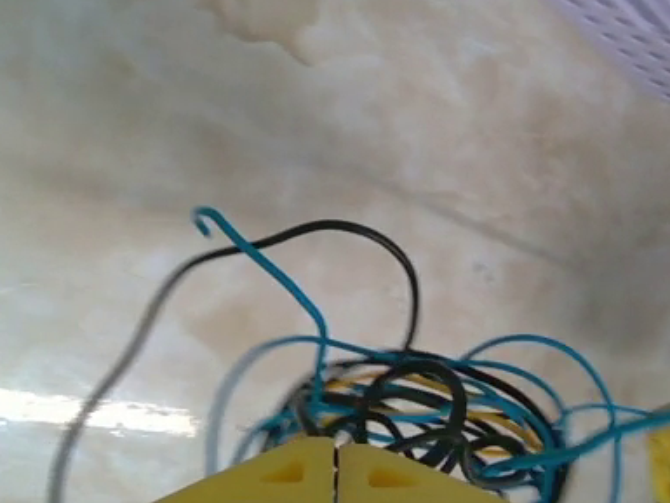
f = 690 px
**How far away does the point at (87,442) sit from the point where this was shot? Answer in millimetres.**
It's about 238 mm away.

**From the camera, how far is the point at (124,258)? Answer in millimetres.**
228 mm.

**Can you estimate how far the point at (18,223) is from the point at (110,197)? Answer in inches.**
Estimated: 1.1 in.

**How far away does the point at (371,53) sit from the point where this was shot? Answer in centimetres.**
Around 25.9 cm.

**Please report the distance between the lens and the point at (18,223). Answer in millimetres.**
206 mm, roughly.

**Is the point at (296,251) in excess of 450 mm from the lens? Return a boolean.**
False

